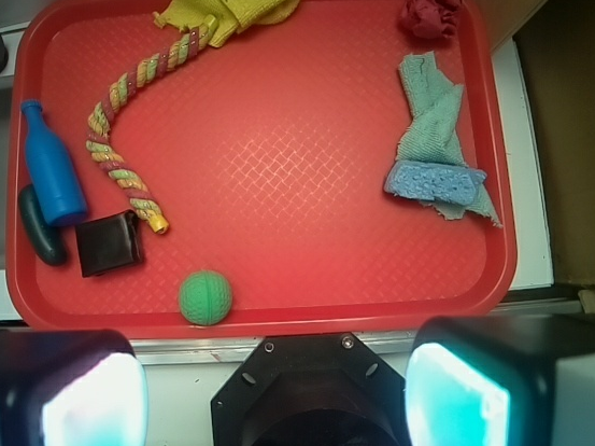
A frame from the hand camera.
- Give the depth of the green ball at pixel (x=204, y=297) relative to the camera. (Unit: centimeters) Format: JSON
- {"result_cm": 26.8}
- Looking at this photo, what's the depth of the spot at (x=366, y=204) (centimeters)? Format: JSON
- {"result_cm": 31.8}
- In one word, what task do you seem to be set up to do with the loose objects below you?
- Picking
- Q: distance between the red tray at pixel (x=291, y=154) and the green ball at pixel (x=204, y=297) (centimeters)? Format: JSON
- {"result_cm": 14.3}
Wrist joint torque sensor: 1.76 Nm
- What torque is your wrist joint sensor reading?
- My wrist joint torque sensor reads 1.76 Nm.
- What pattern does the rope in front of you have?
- The rope has twisted strands in yellow, green and reddish pink.
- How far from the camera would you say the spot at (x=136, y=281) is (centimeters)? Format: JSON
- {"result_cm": 29.3}
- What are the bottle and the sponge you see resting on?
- They are in a red plastic tray with a textured bottom.
